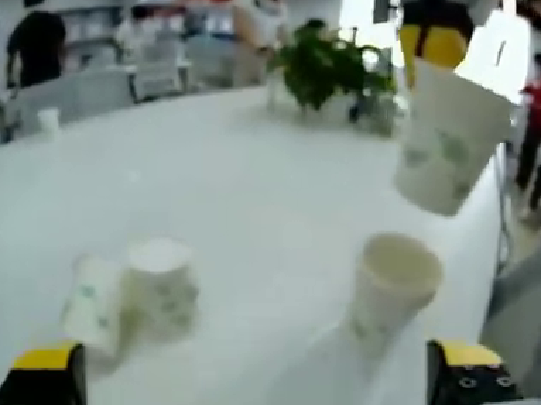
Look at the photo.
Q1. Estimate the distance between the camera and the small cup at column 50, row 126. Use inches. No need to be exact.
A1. 28

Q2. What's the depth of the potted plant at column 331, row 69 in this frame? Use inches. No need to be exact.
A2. 30

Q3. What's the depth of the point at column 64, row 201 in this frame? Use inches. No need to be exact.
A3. 17

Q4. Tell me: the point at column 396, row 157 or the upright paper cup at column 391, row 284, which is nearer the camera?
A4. upright paper cup at column 391, row 284

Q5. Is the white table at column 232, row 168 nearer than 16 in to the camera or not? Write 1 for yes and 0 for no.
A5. 0

